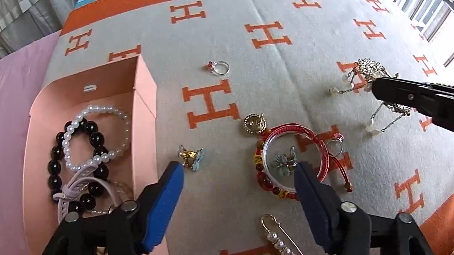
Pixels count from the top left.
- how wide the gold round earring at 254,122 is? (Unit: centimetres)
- 2.0 cm
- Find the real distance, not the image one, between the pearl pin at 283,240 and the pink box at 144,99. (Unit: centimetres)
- 15.5 cm
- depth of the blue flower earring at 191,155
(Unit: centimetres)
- 15.5 cm
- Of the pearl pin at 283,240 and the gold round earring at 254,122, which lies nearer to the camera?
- the pearl pin
